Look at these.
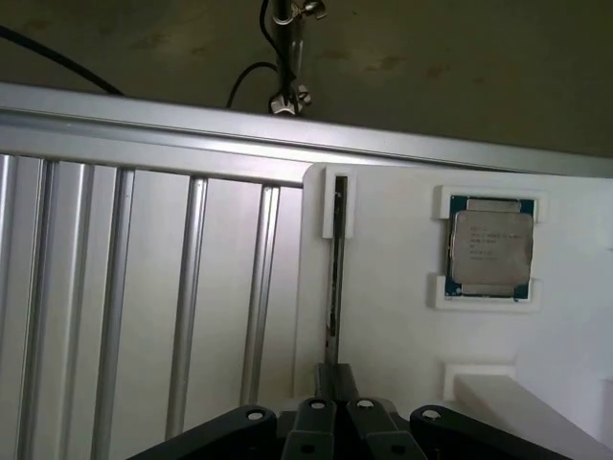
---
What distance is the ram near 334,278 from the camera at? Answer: Seen from the camera, the ram near 334,278 lies at a depth of 19.7cm.
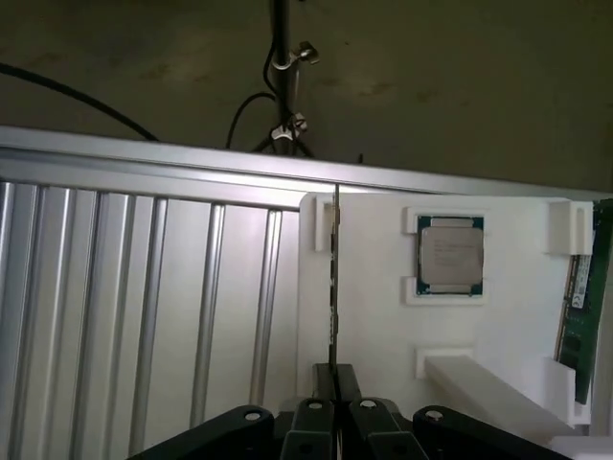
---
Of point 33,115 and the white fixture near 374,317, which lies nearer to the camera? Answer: Between point 33,115 and the white fixture near 374,317, the one closer to the camera is the white fixture near 374,317.
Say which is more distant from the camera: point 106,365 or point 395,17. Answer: For point 106,365 versus point 395,17, the deeper object is point 395,17.
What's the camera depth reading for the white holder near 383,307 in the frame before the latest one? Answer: Seen from the camera, the white holder near 383,307 in the frame before the latest one lies at a depth of 20.4cm.
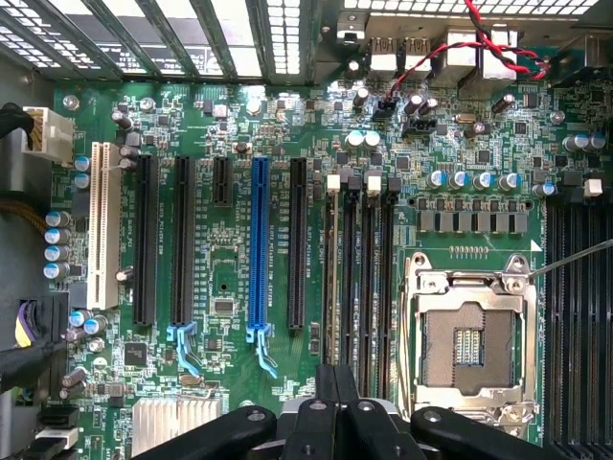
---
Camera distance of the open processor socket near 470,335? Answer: The distance between the lens and the open processor socket near 470,335 is 21.0cm.
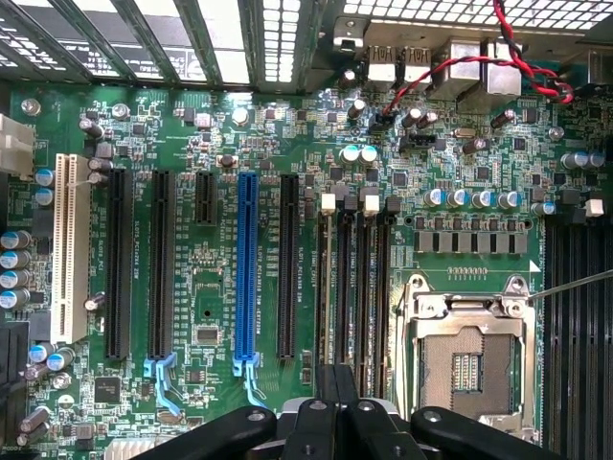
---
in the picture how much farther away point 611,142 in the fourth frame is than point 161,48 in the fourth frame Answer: Along the depth axis, point 611,142 in the fourth frame lies beyond point 161,48 in the fourth frame by 5.7cm.
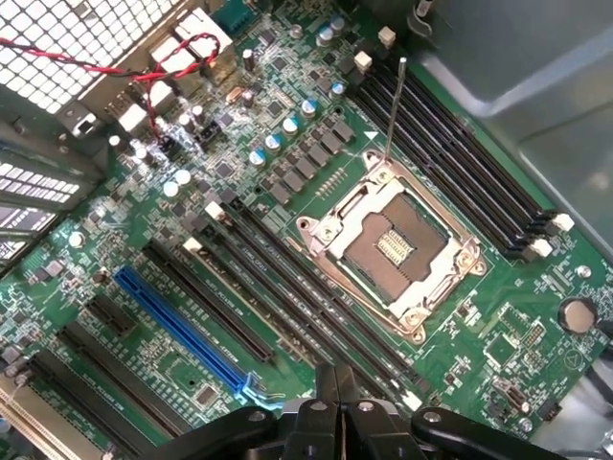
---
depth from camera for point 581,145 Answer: From the lens, point 581,145 is about 19.0cm away.
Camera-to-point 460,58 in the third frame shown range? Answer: The camera sees point 460,58 in the third frame shown at a depth of 18.5cm.
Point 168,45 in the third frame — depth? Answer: The camera depth at point 168,45 in the third frame is 17.2cm.
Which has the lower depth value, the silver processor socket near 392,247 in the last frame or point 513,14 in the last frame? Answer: When the silver processor socket near 392,247 in the last frame and point 513,14 in the last frame are compared by distance to the camera, the closer is point 513,14 in the last frame.
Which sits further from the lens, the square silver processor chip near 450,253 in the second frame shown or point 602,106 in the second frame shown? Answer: Comparing point 602,106 in the second frame shown with the square silver processor chip near 450,253 in the second frame shown, the object at greater depth is point 602,106 in the second frame shown.
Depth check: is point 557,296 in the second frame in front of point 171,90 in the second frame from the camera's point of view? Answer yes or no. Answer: Yes.
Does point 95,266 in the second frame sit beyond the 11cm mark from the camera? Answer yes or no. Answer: Yes.
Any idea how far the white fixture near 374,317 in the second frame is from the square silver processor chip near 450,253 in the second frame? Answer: The direct distance between the white fixture near 374,317 in the second frame and the square silver processor chip near 450,253 in the second frame works out to 6.6cm.
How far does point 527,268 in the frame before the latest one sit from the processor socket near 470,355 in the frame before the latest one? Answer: Measured point to point, the processor socket near 470,355 in the frame before the latest one and point 527,268 in the frame before the latest one are 5.7cm apart.
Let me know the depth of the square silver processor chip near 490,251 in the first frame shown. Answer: The picture puts the square silver processor chip near 490,251 in the first frame shown at a depth of 19.1cm.
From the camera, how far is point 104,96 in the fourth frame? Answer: Along the camera's viewing axis, point 104,96 in the fourth frame is 18.7cm out.
